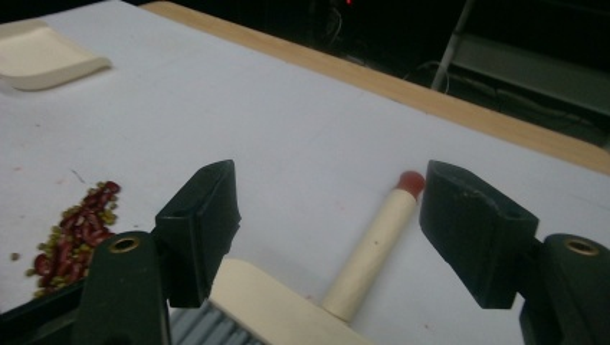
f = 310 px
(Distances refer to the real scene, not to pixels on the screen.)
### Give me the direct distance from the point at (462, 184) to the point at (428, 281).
159 mm.

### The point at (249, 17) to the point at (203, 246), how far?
1510 mm.

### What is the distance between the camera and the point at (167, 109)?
339 mm.

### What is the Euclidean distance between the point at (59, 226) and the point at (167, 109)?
159 mm.

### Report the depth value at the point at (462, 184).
81 mm.

